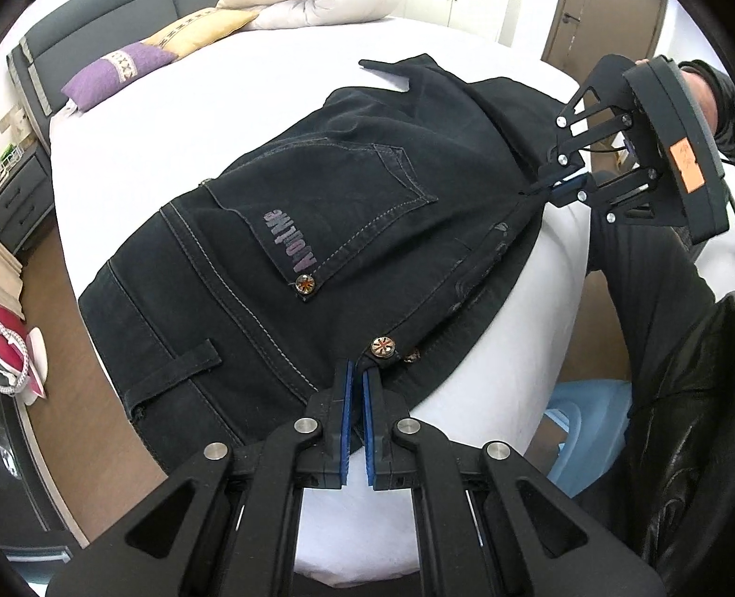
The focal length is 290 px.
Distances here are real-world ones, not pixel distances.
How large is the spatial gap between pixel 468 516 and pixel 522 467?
2.2 centimetres

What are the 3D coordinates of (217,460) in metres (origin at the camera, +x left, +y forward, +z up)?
(0.037, 0.059, -0.041)

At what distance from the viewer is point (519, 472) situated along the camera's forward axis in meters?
0.055

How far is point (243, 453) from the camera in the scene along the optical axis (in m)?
0.065

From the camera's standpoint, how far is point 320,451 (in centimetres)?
7.1

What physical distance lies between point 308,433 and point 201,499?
0.035 meters

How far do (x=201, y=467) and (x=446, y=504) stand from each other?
0.057m

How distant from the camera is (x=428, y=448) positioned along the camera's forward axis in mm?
67

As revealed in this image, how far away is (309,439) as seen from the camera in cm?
7.1

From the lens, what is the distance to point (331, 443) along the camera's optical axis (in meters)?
0.073

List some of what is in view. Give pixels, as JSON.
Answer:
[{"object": "black pants", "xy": [345, 212]}]

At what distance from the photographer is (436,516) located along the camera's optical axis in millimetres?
45

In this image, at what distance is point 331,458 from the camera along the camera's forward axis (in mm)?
68

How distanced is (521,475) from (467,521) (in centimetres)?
2.0

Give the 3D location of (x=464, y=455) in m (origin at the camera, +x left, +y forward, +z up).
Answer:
(-0.026, 0.067, -0.042)
